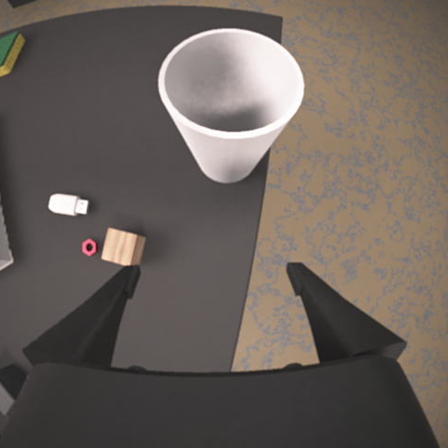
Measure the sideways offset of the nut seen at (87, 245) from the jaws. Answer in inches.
4.5 inches left
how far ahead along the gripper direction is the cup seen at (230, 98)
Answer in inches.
4.7 inches
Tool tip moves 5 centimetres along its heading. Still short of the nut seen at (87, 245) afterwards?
yes
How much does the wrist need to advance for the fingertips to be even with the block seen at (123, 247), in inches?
3.1 inches
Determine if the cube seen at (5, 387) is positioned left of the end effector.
yes
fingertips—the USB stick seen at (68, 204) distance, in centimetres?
17.8 centimetres
